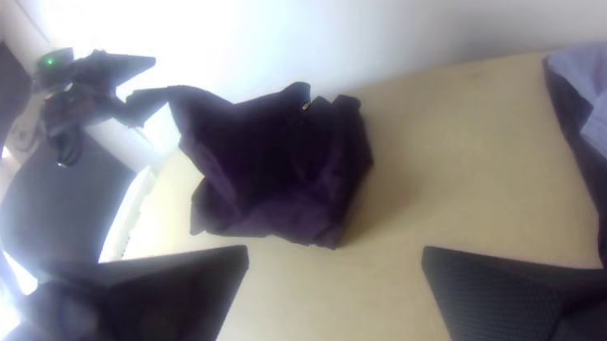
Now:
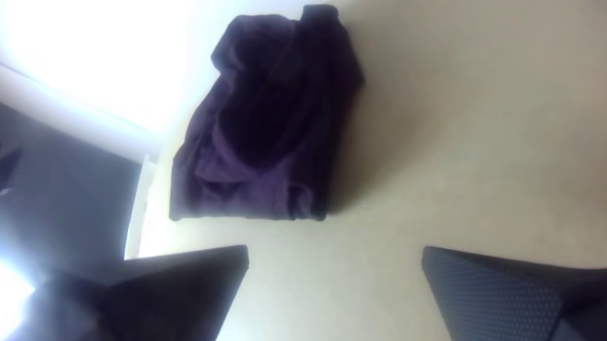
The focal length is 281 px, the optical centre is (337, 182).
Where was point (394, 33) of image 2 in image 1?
[400, 138]
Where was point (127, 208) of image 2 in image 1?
[108, 206]
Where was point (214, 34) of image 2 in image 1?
[245, 80]
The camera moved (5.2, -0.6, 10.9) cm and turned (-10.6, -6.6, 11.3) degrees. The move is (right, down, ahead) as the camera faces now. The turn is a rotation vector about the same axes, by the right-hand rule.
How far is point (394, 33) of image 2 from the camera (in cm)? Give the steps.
Match in image 1: (400, 138)
Lens distortion: too large to triangulate
Depth ~ 23.1 cm
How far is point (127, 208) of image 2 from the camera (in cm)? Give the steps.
Match in image 1: (108, 206)
Lens distortion: too large to triangulate
Depth ~ 118.5 cm
